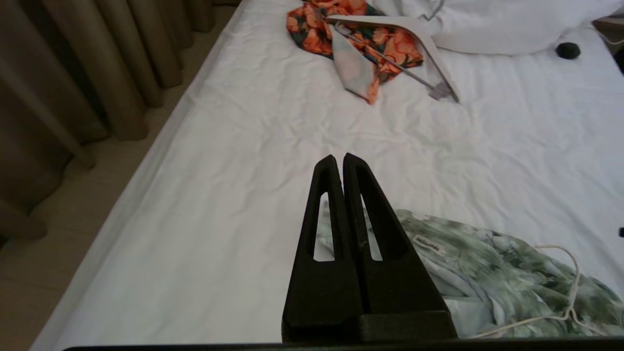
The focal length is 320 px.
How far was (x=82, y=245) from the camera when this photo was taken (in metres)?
1.14

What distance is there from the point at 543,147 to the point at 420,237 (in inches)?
17.59

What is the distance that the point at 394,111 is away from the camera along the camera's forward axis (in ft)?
2.53

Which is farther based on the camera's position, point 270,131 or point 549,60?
point 549,60

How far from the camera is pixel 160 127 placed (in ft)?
4.76

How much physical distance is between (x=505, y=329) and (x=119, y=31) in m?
1.49

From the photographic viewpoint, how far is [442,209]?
0.62 m

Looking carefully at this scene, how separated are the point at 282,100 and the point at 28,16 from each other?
94.9cm

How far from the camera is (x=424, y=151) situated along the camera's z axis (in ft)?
2.31

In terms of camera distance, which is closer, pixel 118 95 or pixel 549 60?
pixel 549 60

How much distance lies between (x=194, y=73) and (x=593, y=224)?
171.2 centimetres

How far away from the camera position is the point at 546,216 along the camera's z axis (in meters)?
0.62

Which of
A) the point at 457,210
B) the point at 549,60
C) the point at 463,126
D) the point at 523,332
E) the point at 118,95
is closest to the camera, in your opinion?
the point at 523,332

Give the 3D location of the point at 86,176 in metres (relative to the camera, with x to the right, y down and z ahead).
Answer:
(-0.947, -0.009, 1.304)

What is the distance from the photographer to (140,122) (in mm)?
1390

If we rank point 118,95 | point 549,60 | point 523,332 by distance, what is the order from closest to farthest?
point 523,332 < point 549,60 < point 118,95

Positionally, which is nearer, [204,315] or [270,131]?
[204,315]

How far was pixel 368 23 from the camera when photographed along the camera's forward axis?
2.913 feet

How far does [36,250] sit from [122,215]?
894mm

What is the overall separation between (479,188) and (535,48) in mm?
569

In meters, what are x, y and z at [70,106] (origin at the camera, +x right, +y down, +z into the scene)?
(-0.955, -0.288, 1.229)

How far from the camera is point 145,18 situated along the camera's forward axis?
51.75 inches

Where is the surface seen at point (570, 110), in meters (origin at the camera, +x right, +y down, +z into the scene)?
(0.672, -0.178, 0.804)
